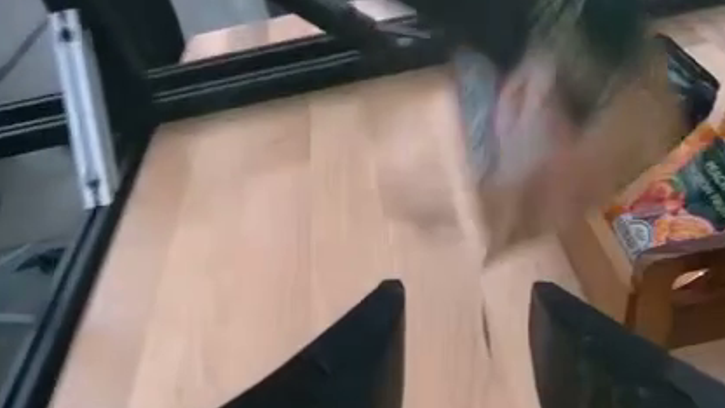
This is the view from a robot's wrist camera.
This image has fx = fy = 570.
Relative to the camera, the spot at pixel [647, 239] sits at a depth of 25.4 cm.
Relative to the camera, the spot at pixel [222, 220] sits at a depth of 39.5 cm.
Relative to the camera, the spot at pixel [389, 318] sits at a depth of 9.0 cm.
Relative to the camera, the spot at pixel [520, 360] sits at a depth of 26.2 cm.
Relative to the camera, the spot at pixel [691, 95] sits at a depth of 27.5 cm.
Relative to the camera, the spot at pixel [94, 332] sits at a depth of 34.0 cm.
